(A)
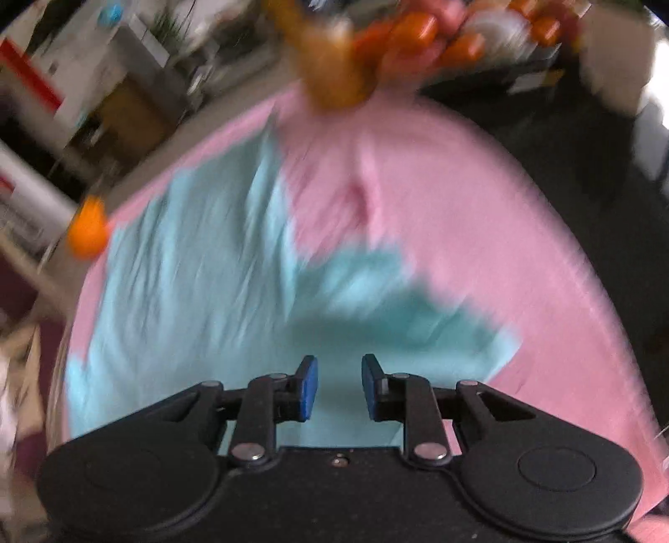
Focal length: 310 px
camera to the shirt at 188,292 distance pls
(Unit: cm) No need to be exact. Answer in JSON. {"answer_cm": 31}
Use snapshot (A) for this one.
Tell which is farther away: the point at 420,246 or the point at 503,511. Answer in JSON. {"answer": "point at 420,246"}
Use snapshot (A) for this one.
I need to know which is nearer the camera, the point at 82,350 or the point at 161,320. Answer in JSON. {"answer": "point at 161,320"}
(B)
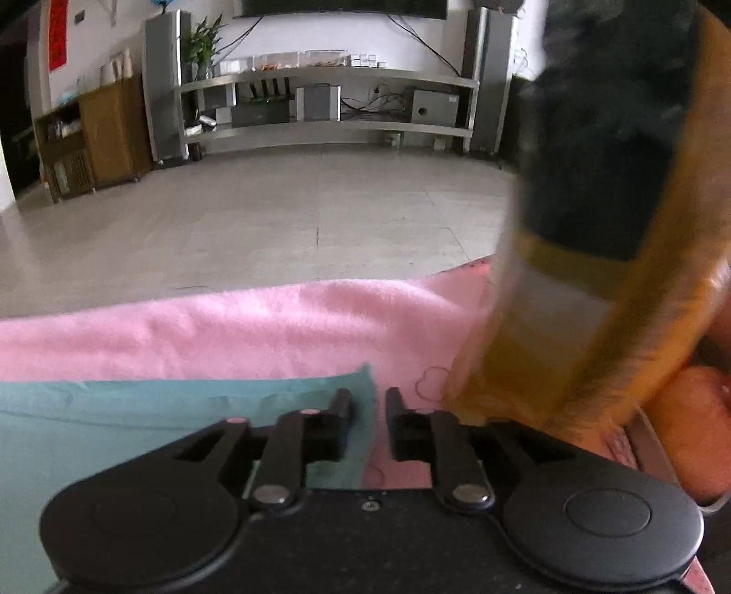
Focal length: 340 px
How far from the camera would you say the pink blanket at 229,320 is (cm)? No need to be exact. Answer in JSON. {"answer_cm": 22}
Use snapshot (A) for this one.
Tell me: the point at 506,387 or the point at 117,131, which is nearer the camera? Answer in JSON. {"answer": "point at 506,387"}
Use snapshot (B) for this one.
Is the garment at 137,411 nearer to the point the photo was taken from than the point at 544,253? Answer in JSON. {"answer": false}
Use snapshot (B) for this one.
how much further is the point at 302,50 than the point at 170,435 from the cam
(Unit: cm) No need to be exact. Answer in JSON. {"answer_cm": 130}
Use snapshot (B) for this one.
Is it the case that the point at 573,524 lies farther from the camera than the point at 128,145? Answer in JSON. {"answer": false}
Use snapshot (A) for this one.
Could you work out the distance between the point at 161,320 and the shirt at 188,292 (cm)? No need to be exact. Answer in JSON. {"answer_cm": 5}
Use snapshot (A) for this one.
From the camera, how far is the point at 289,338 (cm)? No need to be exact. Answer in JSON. {"answer_cm": 23}
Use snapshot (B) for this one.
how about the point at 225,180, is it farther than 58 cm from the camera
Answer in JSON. {"answer": true}
